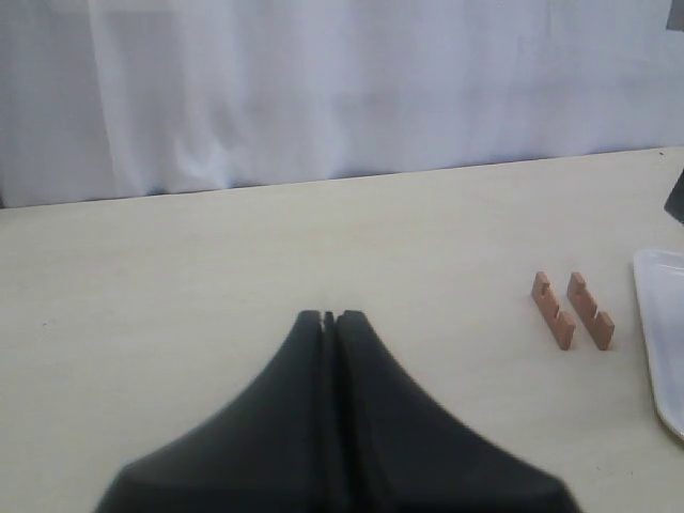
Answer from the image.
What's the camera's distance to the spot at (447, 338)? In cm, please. 42.0 cm
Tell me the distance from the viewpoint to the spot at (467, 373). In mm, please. 385 mm
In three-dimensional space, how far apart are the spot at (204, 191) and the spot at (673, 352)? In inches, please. 20.6 in
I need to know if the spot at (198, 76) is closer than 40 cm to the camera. no
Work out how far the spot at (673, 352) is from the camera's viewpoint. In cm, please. 39.3 cm
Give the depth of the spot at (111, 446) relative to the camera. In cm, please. 34.3 cm
